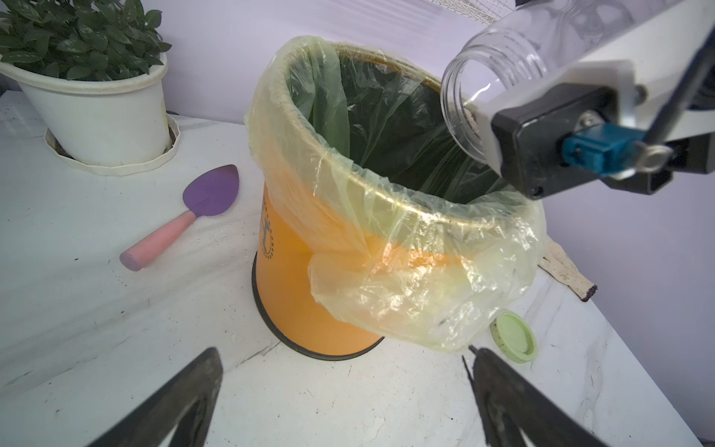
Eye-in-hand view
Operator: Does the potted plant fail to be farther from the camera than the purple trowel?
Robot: Yes
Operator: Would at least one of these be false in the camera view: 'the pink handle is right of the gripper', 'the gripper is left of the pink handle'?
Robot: Yes
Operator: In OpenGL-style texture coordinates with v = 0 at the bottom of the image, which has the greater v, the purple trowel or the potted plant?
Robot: The potted plant
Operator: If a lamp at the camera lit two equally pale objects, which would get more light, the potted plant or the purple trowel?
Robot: The potted plant
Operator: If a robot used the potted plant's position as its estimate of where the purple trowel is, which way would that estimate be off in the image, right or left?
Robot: Left
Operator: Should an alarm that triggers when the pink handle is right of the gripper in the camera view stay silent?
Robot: Yes
